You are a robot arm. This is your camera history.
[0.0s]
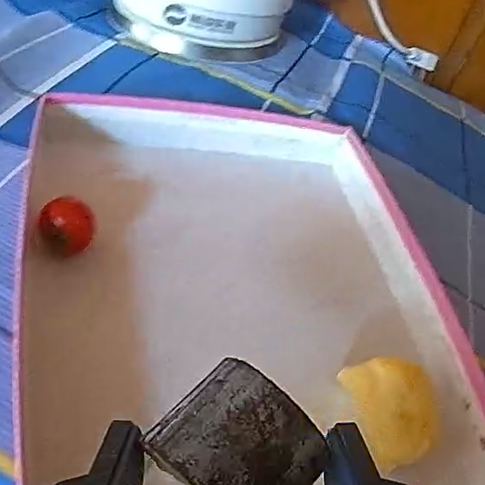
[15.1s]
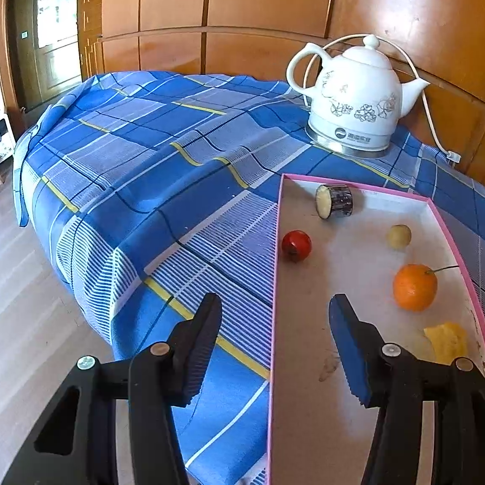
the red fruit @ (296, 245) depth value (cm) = 21.3
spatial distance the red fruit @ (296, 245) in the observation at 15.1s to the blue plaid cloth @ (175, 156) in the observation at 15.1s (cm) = 21.0
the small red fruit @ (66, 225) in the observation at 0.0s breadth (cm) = 2.7
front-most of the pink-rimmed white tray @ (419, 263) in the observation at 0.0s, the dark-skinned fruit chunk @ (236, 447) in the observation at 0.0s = dark-skinned fruit chunk
